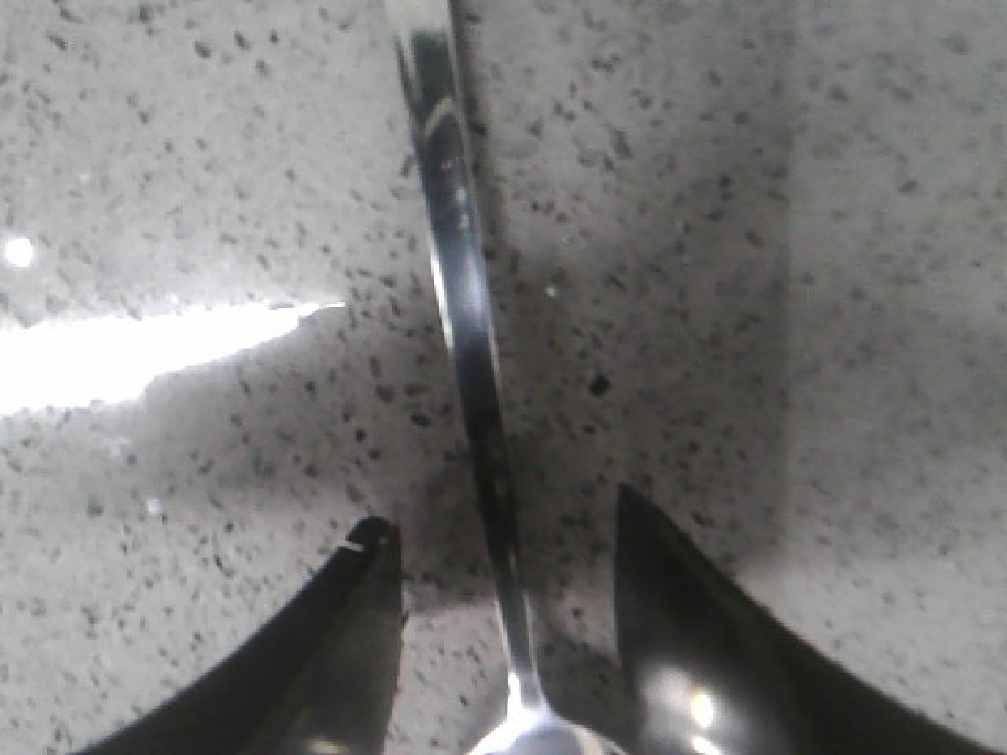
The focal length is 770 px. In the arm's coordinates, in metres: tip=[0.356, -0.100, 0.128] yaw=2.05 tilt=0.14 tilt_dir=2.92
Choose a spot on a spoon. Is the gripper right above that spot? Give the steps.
Spoon: at (532, 730)
Spot straight below the gripper: (509, 524)
Offset right in the picture ≈ 0.003 m
Offset up in the picture ≈ -0.039 m
Picture right, in the arm's axes = (cos(yaw), sin(yaw)) = (cos(2.05), sin(2.05)) = (-0.461, 0.887)
Picture up, in the arm's axes = (-sin(yaw), cos(yaw)) = (-0.887, -0.461)
Move = offset right × picture right + offset up × picture up = 0.003 × (-0.461, 0.887) + (-0.039) × (-0.887, -0.461) = (0.033, 0.021) m
New position = tip + move = (0.356, -0.100) + (0.033, 0.021) = (0.389, -0.079) m
Distance to move = √(0.033² + 0.021²) = 0.039 m
Lined up (within 0.02 m)? 0.039 ≥ 0.02, so no
